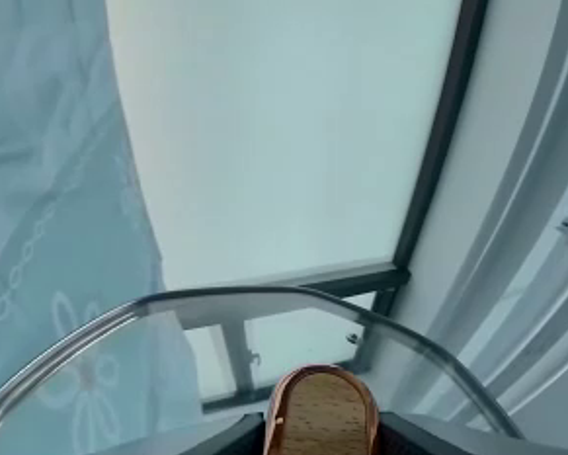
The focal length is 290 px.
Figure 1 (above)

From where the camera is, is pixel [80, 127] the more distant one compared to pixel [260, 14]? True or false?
False
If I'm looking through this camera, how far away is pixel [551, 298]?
Approx. 819 millimeters
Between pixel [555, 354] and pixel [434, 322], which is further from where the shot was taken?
Pixel [434, 322]
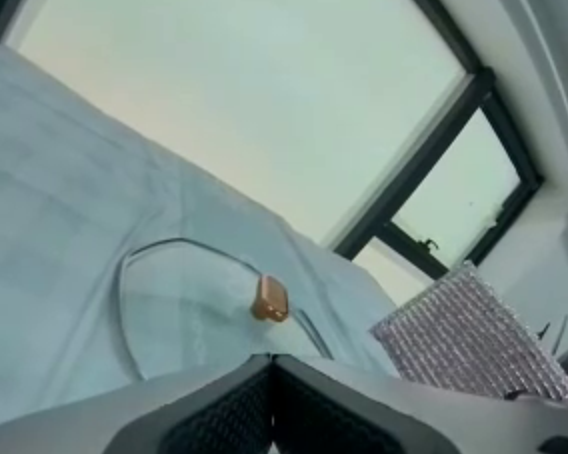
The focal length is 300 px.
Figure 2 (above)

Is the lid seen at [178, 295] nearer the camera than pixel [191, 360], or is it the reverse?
Pixel [191, 360]
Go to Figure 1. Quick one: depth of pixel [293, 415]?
Approx. 89 millimeters
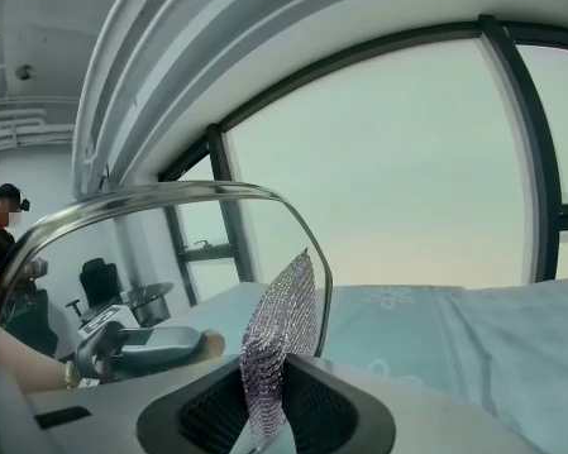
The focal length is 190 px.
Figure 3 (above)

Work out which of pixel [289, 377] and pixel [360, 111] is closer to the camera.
Pixel [289, 377]
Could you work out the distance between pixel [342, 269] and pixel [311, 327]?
Approx. 964 millimeters
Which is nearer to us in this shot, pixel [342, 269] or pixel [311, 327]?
Pixel [311, 327]
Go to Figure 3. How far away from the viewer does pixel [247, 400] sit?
Approx. 72 millimeters
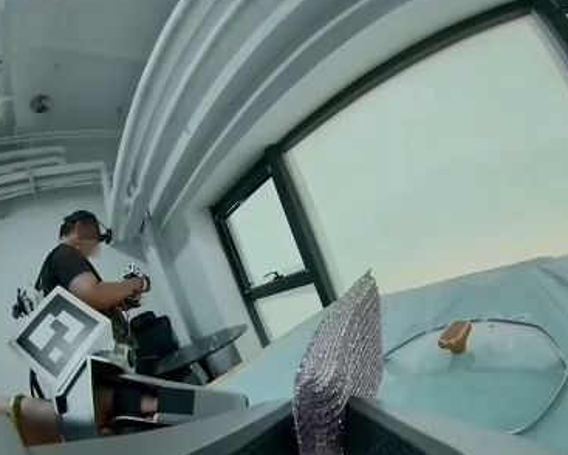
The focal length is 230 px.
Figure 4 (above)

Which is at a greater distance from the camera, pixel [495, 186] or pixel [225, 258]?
Pixel [225, 258]
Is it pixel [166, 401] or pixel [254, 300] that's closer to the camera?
Pixel [166, 401]
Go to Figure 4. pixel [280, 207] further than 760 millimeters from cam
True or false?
True
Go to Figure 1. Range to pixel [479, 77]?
Approx. 884 millimeters
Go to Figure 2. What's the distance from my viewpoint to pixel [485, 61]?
Approx. 1100 millimeters
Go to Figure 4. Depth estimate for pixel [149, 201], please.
Approx. 2113 millimeters
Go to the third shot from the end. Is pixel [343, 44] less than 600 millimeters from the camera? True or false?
False
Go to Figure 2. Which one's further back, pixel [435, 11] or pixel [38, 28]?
Pixel [435, 11]
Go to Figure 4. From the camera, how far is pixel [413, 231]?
Approx. 1099 millimeters
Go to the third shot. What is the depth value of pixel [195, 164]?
Approx. 1510 millimeters
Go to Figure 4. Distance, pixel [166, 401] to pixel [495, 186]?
Approx. 1255 millimeters
